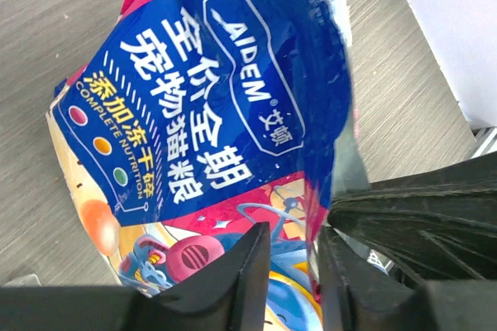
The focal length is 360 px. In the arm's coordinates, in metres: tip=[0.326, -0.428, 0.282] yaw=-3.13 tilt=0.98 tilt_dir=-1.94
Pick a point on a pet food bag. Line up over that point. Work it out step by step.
Pet food bag: at (197, 118)
Spot straight below the gripper: (279, 226)
Error right in the image: about -0.032 m
Error up in the image: about 0.047 m
Image right, in the arm's axes = (cos(yaw), sin(yaw)) = (cos(-3.13), sin(-3.13)) = (-1.000, -0.012)
Image up, in the arm's axes = (-sin(yaw), cos(yaw)) = (0.012, -1.000)
Move = error right * image right + error up * image up = -0.032 * (-1.000, -0.012) + 0.047 * (0.012, -1.000) = (0.033, -0.047) m
Target = tip + move = (0.326, -0.428) + (0.033, -0.047) = (0.359, -0.475) m
Distance to move = sqrt(0.033^2 + (-0.047)^2) = 0.057 m
Already lined up (within 0.02 m)? 0.057 >= 0.02, so no
